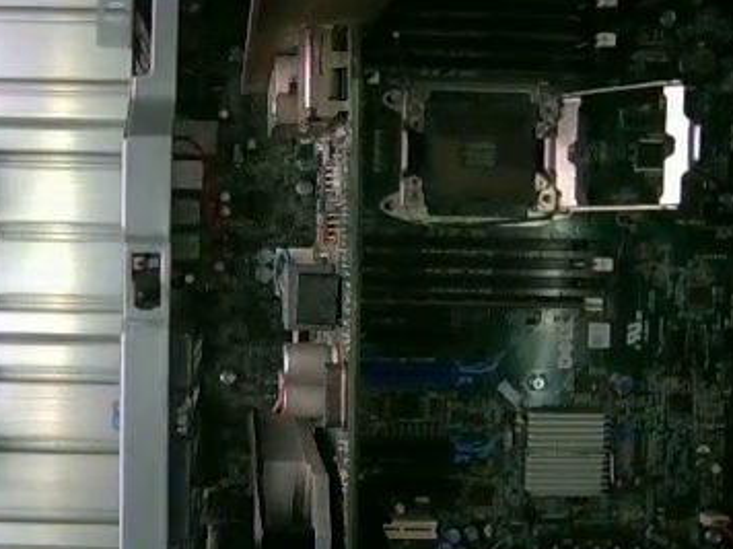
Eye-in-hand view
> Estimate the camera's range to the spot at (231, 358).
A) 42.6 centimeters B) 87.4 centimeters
A
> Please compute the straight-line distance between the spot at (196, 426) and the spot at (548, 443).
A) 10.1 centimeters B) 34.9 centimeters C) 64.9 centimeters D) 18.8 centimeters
D
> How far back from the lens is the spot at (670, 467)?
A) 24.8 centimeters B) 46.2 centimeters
B
